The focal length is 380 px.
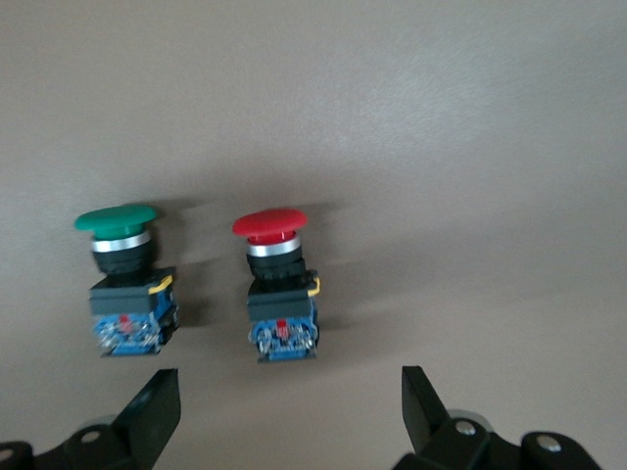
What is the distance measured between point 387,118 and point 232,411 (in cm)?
20.8

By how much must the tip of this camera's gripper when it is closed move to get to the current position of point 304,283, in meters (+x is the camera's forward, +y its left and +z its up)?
(0.038, -0.005, 0.035)

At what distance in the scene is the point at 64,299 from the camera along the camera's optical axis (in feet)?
0.768

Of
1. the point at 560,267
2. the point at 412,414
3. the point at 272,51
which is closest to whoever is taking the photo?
the point at 412,414

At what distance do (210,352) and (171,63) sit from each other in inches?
6.76

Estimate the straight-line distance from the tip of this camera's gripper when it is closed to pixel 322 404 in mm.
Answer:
98

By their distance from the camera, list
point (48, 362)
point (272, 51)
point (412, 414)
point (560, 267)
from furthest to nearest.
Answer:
1. point (48, 362)
2. point (560, 267)
3. point (272, 51)
4. point (412, 414)

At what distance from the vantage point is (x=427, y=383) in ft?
0.435

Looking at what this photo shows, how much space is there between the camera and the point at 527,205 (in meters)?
0.216

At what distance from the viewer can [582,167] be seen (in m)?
0.211

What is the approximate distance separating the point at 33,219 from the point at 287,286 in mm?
159

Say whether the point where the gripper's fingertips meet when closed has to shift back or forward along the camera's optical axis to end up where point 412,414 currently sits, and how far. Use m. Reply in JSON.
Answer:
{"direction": "back", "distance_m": 0.032}

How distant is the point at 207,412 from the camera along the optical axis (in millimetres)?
249

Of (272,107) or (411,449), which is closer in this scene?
(272,107)

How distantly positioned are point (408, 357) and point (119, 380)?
188 mm

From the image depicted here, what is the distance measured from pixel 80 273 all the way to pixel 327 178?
16.1 centimetres

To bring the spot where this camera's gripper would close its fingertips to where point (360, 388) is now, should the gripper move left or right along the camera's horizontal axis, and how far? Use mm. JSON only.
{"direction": "right", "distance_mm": 39}

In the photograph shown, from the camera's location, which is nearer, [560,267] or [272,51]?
[272,51]

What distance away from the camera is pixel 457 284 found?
0.227m

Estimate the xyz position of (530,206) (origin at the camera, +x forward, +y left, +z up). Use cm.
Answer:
(21.6, -12.3, 1.8)

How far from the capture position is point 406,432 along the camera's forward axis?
0.820 ft

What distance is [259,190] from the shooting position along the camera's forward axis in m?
0.218

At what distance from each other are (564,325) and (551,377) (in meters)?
0.036

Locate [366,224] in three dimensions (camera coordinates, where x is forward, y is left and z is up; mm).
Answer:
(221, -30, 7)

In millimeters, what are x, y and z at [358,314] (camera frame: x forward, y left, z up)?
(233, -26, -48)

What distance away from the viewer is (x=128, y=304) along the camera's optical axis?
0.204m
